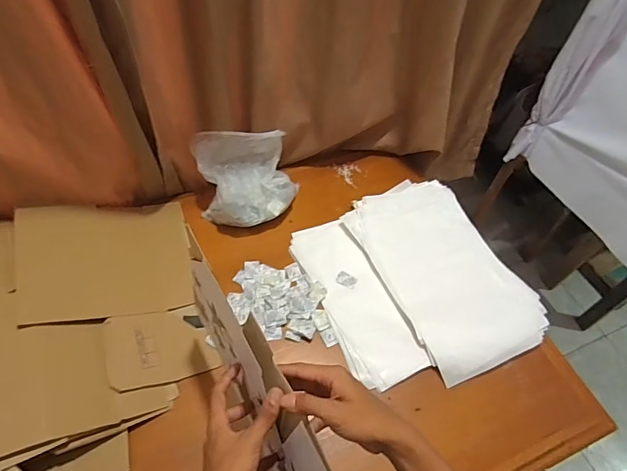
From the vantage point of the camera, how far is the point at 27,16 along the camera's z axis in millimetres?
572

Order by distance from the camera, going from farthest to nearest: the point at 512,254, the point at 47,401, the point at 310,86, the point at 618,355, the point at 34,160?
1. the point at 512,254
2. the point at 618,355
3. the point at 310,86
4. the point at 34,160
5. the point at 47,401

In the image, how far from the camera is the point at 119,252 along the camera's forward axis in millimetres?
843

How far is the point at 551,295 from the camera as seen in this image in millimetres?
1804

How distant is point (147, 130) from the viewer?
76.2 cm

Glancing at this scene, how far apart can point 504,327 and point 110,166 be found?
83.9 cm

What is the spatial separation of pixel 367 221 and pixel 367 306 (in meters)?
0.197

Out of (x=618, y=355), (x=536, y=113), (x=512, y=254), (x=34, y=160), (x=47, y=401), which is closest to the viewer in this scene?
(x=47, y=401)

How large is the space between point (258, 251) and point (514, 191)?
1502 millimetres

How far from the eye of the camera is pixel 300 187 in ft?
3.339

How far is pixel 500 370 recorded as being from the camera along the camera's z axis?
2.585ft

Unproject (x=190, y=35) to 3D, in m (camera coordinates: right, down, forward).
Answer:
(-0.208, -0.337, 0.720)

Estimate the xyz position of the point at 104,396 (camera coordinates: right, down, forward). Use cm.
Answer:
(-33.6, 25.9, 68.7)

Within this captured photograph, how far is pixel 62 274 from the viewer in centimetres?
77.0

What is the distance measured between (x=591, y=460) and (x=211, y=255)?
1446mm

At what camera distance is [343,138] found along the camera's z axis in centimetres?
104.3

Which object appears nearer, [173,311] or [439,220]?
[173,311]

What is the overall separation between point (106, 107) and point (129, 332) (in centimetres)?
39.6

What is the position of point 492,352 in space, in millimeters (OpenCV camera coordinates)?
(331, 217, 791)

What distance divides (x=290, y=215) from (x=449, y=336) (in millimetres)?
427

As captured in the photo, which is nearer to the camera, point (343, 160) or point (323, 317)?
point (323, 317)

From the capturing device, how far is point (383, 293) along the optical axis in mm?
859

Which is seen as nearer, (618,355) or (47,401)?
(47,401)
